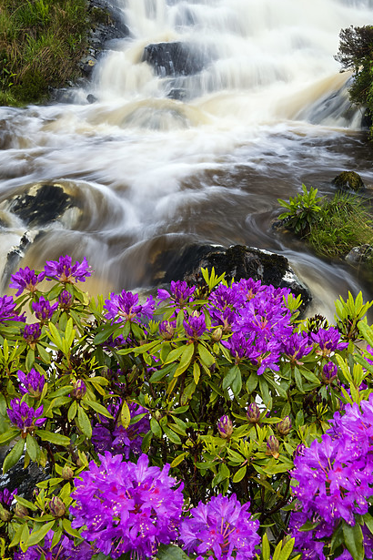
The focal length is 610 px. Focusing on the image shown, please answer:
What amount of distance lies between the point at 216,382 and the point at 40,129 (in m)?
8.18

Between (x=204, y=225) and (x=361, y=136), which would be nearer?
(x=204, y=225)

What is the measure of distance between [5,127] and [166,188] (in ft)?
10.2

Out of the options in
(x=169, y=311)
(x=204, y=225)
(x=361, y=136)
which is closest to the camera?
(x=169, y=311)

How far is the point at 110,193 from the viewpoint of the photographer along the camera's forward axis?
7161 mm

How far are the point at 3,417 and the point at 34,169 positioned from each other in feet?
21.8

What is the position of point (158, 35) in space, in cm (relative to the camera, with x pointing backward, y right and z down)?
(-1216, -52, -476)

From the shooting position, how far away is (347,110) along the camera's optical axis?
32.6 feet

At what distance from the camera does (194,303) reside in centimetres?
197

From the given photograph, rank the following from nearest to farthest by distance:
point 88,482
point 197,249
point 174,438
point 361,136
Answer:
point 88,482 → point 174,438 → point 197,249 → point 361,136

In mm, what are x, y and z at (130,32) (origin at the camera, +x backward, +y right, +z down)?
(-12130, -1069, -4809)

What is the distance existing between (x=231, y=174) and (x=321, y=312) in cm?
343

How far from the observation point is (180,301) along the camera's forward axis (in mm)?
1993

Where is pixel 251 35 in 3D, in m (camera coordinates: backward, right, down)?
(-12.56, 1.34, -4.98)

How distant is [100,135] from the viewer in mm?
9272

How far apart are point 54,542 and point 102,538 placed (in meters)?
0.29

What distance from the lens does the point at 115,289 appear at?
5617 mm

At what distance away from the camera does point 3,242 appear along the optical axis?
19.7 feet

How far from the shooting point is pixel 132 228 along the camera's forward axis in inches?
259

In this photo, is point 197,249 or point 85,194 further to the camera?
point 85,194

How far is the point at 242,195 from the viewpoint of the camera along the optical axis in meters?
7.32

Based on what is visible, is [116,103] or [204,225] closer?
[204,225]

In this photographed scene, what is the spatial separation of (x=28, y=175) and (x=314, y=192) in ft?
11.8
